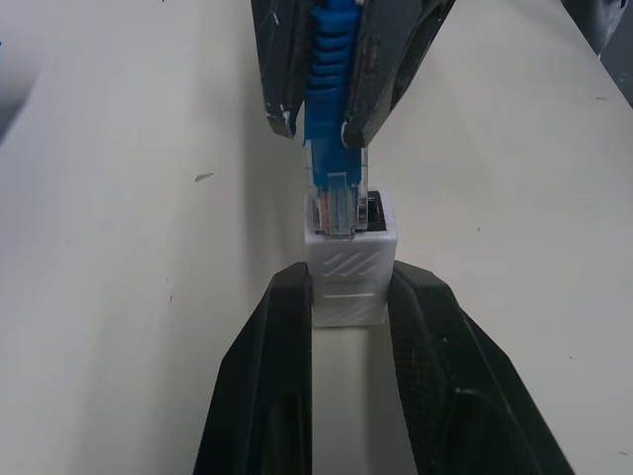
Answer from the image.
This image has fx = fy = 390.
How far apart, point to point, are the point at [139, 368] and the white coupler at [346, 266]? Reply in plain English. Measured in 3D, the distance from the point at [139, 368] to the white coupler at [346, 266] is 60mm.
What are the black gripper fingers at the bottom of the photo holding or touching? The black fingers at the bottom are gripping a small white block with an opening in its top.
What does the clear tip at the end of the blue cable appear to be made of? Transparent plastic.
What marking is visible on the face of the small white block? The face of the white block bears a set of diagonal stripes.
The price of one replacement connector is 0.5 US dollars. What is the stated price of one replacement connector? The stated price of one replacement connector is 0.5 US dollars.
